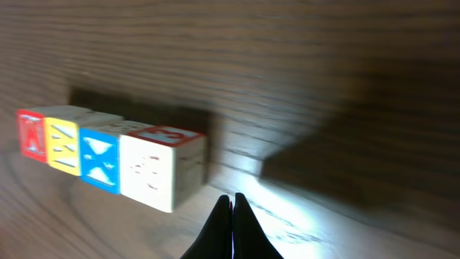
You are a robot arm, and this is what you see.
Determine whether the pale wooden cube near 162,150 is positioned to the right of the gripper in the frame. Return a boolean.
False
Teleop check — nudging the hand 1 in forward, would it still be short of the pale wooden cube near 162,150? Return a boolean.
False
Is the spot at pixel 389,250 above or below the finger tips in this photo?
Below
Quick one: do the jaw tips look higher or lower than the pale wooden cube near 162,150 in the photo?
Lower
